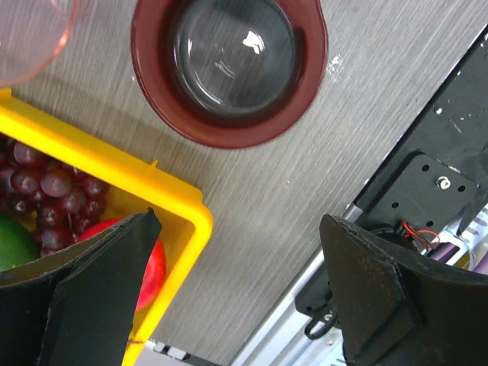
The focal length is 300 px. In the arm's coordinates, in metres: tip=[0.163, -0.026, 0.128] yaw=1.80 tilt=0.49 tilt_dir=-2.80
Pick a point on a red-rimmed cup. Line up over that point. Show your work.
Red-rimmed cup: pixel (229, 72)
Where the gripper would land: (247, 153)
Gap right in the image ≈ -0.014 m
Gap up in the image ≈ 0.067 m
Image right, in the arm's axes = (cos(yaw), sin(yaw)) = (cos(1.80), sin(1.80)) = (-0.227, 0.974)
Image up, in the arm's axes = (-sin(yaw), cos(yaw)) = (-0.974, -0.227)
Move = gap right × image right + gap up × image up = -0.014 × (-0.227, 0.974) + 0.067 × (-0.974, -0.227) = (-0.062, -0.029) m
Goal = tip + move = (0.163, -0.026) + (-0.062, -0.029) = (0.101, -0.055) m
Distance to move = √((-0.062)² + (-0.029)²) = 0.068 m
Already lined up (within 0.02 m)? 0.068 ≥ 0.02, so no
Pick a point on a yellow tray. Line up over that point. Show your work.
Yellow tray: pixel (141, 186)
Where the gripper would land: (247, 153)
Gap right in the image ≈ -0.070 m
Gap up in the image ≈ -0.006 m
Image right, in the arm's axes = (cos(yaw), sin(yaw)) = (cos(1.80), sin(1.80)) = (-0.227, 0.974)
Image up, in the arm's axes = (-sin(yaw), cos(yaw)) = (-0.974, -0.227)
Move = gap right × image right + gap up × image up = -0.070 × (-0.227, 0.974) + (-0.006) × (-0.974, -0.227) = (0.022, -0.067) m
Goal = tip + move = (0.163, -0.026) + (0.022, -0.067) = (0.185, -0.093) m
Distance to move = √(0.022² + (-0.067)²) = 0.071 m
Already lined up (within 0.02 m)? 0.071 ≥ 0.02, so no
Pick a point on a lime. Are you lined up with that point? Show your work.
Lime: pixel (17, 244)
Where the gripper would land: (247, 153)
Gap right in the image ≈ -0.174 m
Gap up in the image ≈ -0.057 m
Image right, in the arm's axes = (cos(yaw), sin(yaw)) = (cos(1.80), sin(1.80)) = (-0.227, 0.974)
Image up, in the arm's axes = (-sin(yaw), cos(yaw)) = (-0.974, -0.227)
Move = gap right × image right + gap up × image up = -0.174 × (-0.227, 0.974) + (-0.057) × (-0.974, -0.227) = (0.095, -0.157) m
Goal = tip + move = (0.163, -0.026) + (0.095, -0.157) = (0.258, -0.183) m
Distance to move = √(0.095² + (-0.157)²) = 0.184 m
Lined up (within 0.02 m)? 0.184 ≥ 0.02, so no
